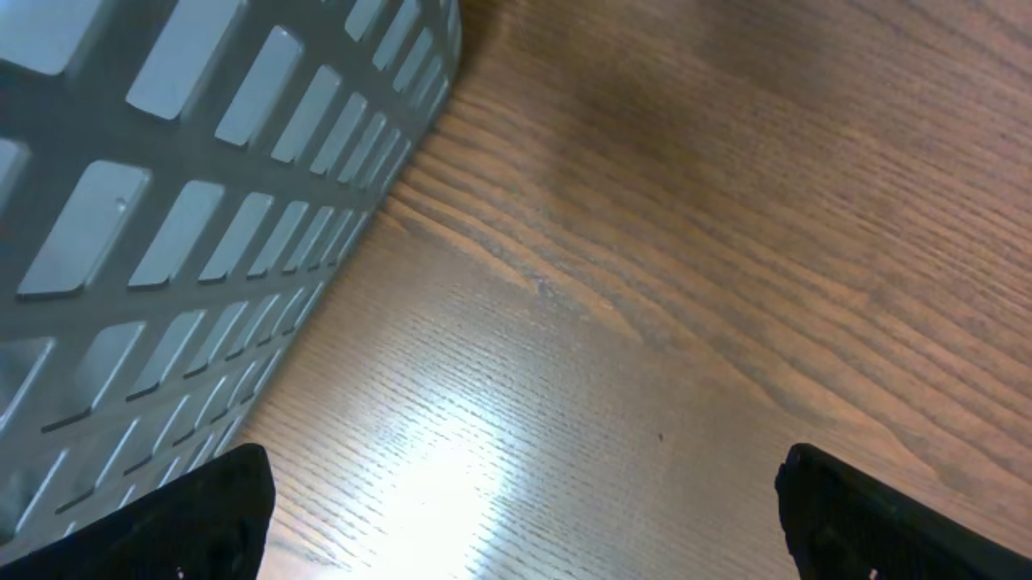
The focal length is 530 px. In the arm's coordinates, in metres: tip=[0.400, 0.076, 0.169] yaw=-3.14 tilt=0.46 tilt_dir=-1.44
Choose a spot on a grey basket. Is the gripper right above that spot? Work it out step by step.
Grey basket: pixel (216, 120)
Spot straight below the gripper: (538, 354)
Error right in the image ≈ -0.061 m
Error up in the image ≈ 0.067 m
Image right, in the arm's axes = (cos(yaw), sin(yaw)) = (cos(-3.14), sin(-3.14)) = (-1.000, -0.002)
Image up, in the arm's axes = (-sin(yaw), cos(yaw)) = (0.002, -1.000)
Move = error right × image right + error up × image up = -0.061 × (-1.000, -0.002) + 0.067 × (0.002, -1.000) = (0.061, -0.067) m
Target = tip + move = (0.400, 0.076) + (0.061, -0.067) = (0.461, 0.009) m
Length of the move = √(0.061² + (-0.067)²) = 0.091 m
Lined up (within 0.02 m)? 0.091 ≥ 0.02, so no
